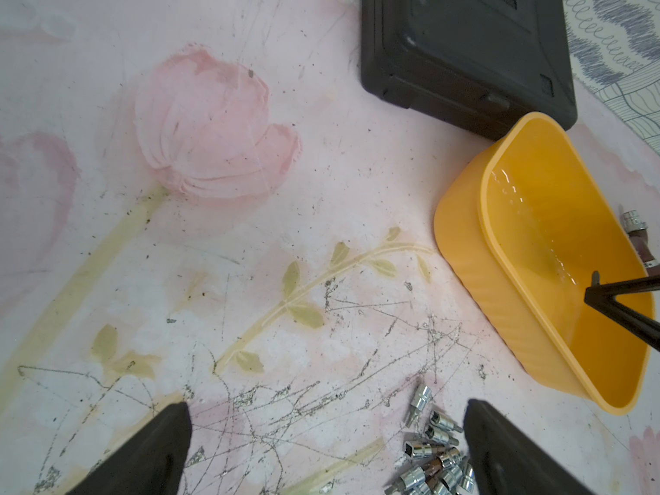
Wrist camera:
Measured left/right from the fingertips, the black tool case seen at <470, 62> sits 11.6 centimeters to the right.
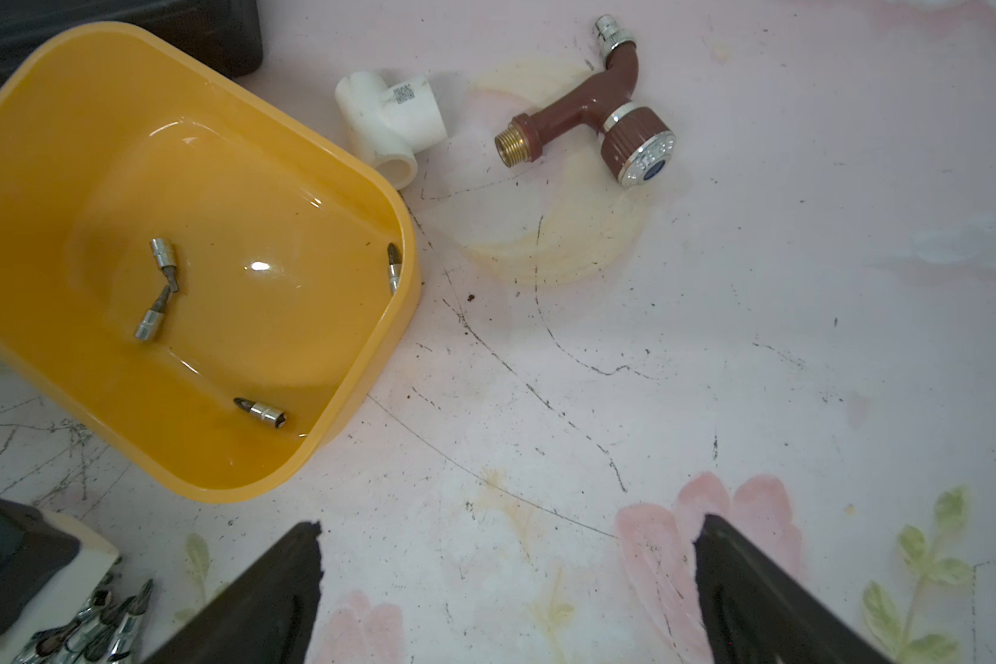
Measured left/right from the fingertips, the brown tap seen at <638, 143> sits 7.4 centimeters to the right.
